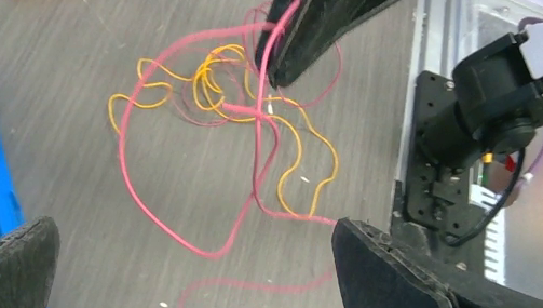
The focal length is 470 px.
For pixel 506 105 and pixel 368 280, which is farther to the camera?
pixel 506 105

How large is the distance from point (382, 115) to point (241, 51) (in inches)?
6.91

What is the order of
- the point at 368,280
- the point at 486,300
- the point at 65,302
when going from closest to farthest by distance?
the point at 486,300 < the point at 368,280 < the point at 65,302

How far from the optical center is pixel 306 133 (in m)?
0.504

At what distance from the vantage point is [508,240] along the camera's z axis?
52.5cm

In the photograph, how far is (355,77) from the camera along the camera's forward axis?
0.563 meters

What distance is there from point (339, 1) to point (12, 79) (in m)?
0.387

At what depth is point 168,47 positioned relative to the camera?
496 millimetres

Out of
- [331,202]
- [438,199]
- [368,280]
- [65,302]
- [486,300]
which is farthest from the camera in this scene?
[438,199]

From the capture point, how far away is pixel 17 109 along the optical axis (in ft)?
1.341

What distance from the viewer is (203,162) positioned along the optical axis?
1.472 feet

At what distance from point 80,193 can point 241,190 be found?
149 millimetres

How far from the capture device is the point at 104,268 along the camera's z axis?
374 millimetres

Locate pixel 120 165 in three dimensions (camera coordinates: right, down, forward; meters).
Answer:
(-0.140, 0.011, 0.419)

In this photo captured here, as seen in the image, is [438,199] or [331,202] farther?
[438,199]

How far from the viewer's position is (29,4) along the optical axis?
46.2 centimetres

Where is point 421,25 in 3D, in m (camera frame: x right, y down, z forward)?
(0.192, -0.167, 0.641)

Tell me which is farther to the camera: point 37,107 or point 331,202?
point 331,202

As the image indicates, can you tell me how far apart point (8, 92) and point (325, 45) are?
0.368 meters

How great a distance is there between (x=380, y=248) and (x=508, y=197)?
48.3 centimetres

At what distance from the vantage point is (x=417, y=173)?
51.7 centimetres

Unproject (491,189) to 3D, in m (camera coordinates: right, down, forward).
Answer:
(0.242, 0.040, 0.550)

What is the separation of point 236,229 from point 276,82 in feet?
0.949
